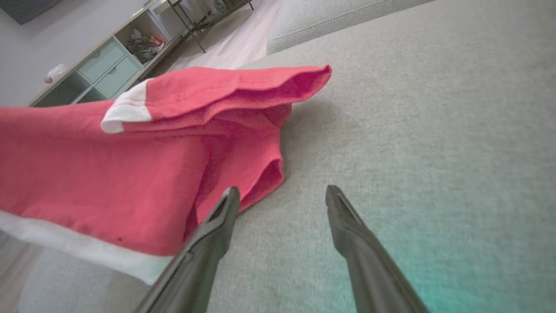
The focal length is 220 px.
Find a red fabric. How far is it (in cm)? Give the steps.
Position in the image: (120, 185)
Edge pixels: (165, 74), (166, 254)
Size in pixels = sqrt((166 - 165)^2 + (254 - 74)^2) = 180 px
True size: about 12.2 cm
Depth = focal length * true size / size in pixels = 220 * 12.2 / 180 = 14.9 cm
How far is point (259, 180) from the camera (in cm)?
16.5
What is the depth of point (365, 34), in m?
0.241
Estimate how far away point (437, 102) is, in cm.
14.5
